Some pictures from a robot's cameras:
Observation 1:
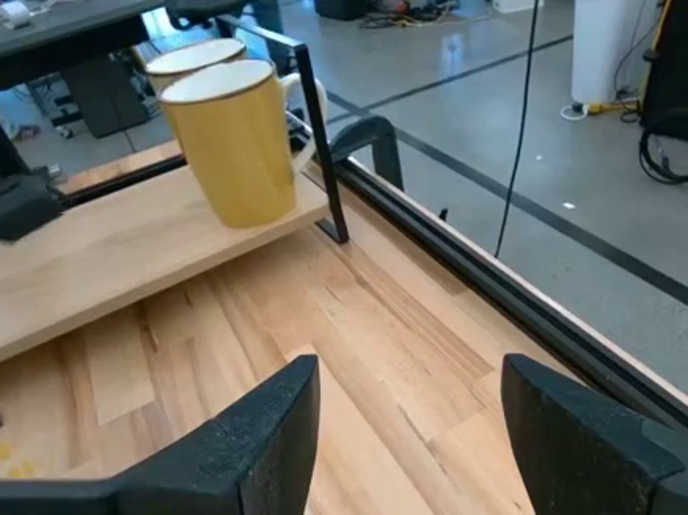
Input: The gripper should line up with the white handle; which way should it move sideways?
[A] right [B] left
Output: B
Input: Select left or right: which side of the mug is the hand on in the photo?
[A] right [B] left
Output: A
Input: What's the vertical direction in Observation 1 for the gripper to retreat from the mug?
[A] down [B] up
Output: A
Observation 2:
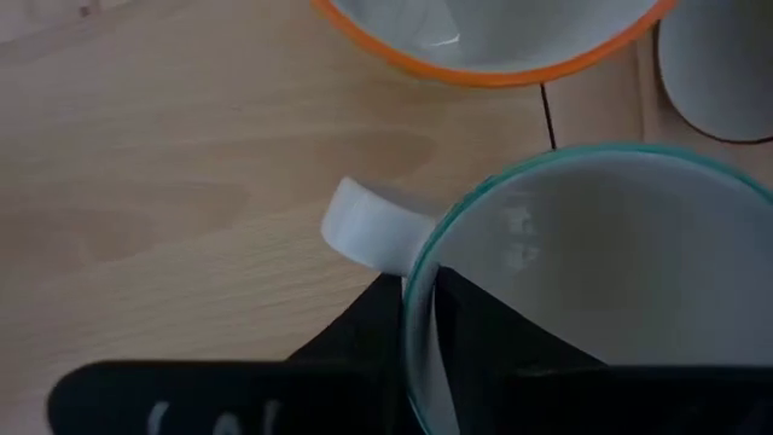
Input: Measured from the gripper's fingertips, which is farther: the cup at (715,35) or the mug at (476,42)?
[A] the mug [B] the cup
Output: B
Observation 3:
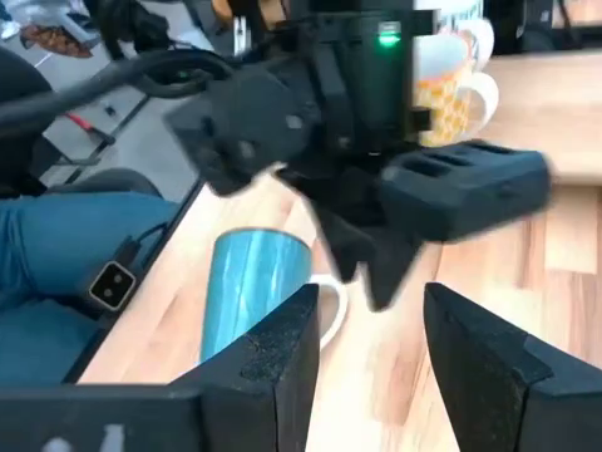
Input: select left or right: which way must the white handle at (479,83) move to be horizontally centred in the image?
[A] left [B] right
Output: A
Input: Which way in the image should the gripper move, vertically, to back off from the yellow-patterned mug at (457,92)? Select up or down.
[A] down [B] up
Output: A
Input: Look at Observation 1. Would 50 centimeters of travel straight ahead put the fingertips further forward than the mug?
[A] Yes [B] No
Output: A
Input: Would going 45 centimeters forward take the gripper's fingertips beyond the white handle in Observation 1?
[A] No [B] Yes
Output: B
